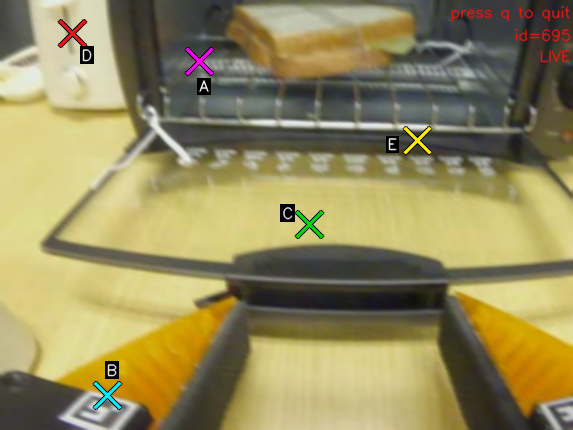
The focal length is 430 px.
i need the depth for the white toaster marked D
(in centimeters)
Close to 29.0 cm.
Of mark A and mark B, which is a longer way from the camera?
Probably mark A.
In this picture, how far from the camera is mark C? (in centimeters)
The camera is 22.6 cm from mark C.
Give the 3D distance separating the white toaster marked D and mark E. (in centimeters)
About 28.5 cm, straight-line.
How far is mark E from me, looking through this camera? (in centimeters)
Approximately 26.3 cm.
